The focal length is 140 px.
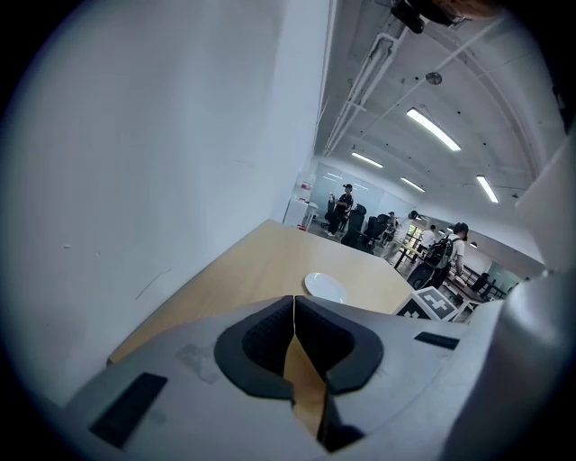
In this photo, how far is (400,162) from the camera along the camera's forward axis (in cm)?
368.9

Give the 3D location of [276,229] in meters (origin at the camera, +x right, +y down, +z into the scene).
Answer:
(-0.080, -0.006, 0.820)

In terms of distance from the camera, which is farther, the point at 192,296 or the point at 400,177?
the point at 400,177

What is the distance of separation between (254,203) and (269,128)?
1.013ft

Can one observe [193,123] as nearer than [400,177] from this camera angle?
Yes

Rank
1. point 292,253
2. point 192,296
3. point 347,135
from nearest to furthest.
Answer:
point 192,296 < point 292,253 < point 347,135

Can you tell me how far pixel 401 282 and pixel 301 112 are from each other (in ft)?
4.043

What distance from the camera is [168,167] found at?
15.0 centimetres

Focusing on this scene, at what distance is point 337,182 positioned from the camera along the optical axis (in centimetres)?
451.1

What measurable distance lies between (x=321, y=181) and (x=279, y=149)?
14.300 feet

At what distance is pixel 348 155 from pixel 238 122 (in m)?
5.001

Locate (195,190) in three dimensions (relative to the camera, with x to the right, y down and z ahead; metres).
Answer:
(-0.182, -0.077, 0.227)

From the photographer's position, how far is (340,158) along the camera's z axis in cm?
424.6

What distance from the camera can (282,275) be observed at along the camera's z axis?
1.398ft

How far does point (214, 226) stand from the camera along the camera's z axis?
1.111 ft

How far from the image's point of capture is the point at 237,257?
436 mm

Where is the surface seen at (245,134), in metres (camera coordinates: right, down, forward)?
(-0.118, -0.252, 0.306)

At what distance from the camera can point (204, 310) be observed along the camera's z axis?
0.231 meters

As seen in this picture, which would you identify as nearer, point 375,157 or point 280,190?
point 280,190

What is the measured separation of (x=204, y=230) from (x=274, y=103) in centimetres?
46.0

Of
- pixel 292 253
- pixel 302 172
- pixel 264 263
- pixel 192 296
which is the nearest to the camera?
pixel 192 296

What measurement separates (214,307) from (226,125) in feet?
1.260

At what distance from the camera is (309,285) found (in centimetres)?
40.3
